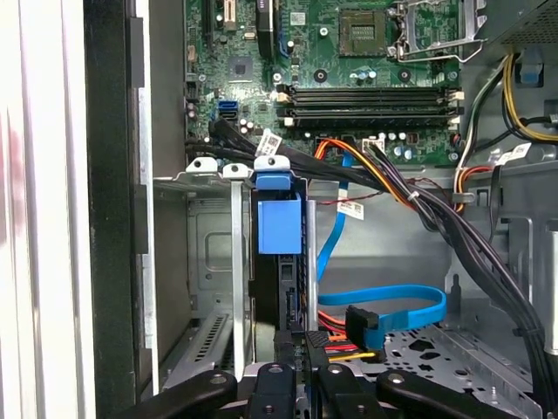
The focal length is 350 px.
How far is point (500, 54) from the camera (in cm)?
29.7
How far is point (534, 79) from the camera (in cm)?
31.8
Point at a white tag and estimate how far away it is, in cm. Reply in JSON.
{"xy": [353, 209], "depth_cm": 26.8}
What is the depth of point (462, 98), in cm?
29.2
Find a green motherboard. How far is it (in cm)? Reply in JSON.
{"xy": [328, 45], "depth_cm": 30.8}
